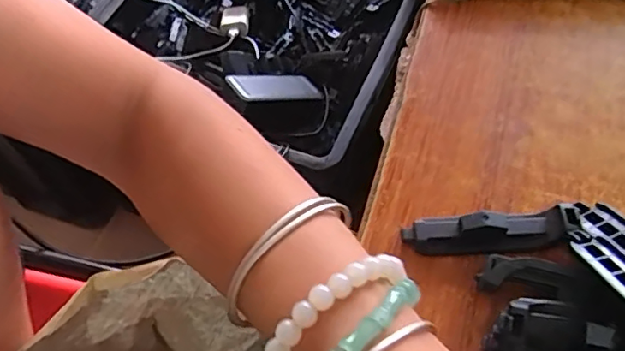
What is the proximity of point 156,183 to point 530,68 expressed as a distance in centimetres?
21.8

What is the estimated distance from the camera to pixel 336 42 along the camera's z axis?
2.692 ft

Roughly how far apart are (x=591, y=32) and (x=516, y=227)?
15.7cm

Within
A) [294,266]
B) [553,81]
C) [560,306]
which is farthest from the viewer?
[553,81]

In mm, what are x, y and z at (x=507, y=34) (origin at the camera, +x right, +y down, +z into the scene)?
(117, -84, 333)

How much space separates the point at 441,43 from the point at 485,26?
32 millimetres

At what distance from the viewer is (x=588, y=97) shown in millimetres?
307

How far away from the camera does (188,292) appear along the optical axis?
29.5cm

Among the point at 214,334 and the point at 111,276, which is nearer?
the point at 111,276

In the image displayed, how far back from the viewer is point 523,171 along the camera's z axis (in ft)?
0.916

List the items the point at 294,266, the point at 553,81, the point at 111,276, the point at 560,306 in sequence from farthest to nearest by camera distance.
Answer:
the point at 553,81 > the point at 111,276 > the point at 560,306 > the point at 294,266

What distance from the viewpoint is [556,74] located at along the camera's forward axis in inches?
12.32

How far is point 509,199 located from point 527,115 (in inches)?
2.26

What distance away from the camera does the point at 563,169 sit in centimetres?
27.8

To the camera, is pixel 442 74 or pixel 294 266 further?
pixel 442 74

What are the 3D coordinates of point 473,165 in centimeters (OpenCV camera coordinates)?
(8.2, -0.5, 28.1)

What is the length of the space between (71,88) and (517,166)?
20.9 cm

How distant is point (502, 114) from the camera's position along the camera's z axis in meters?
0.300

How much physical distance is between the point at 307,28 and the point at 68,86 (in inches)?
25.99

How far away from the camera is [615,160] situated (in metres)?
0.280

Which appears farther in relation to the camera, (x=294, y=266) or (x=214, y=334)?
(x=214, y=334)

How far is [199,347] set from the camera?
329 millimetres

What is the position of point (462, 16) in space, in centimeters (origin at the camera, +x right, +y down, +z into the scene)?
(9.2, -9.8, 34.2)
